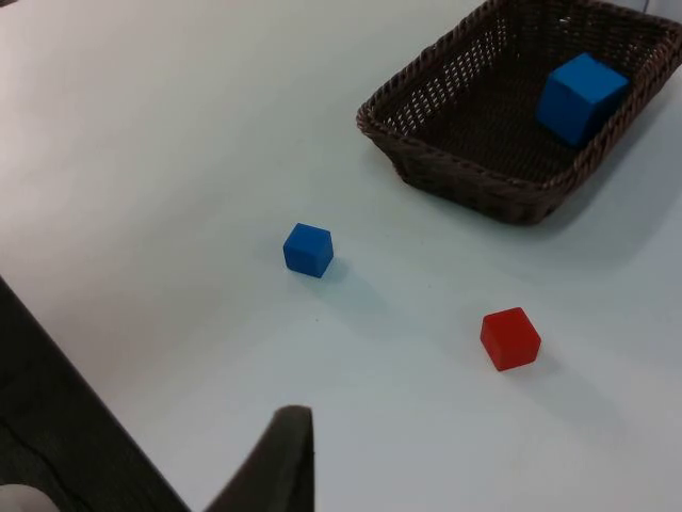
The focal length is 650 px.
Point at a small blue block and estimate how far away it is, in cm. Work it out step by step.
Location: (307, 251)
Endpoints: (302, 273), (314, 226)
Size in the image = √((314 − 302)² + (273 − 226)²) = 49 px
Actual size ≈ 3.8 cm
Distance = focal length × actual size ÷ size in the image = 650 × 3.8 ÷ 49 = 50.4 cm
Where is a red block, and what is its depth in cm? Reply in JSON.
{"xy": [510, 337], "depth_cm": 44.0}
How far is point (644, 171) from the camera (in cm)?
58.0
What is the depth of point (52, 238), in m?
0.558
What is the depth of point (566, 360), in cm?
45.7
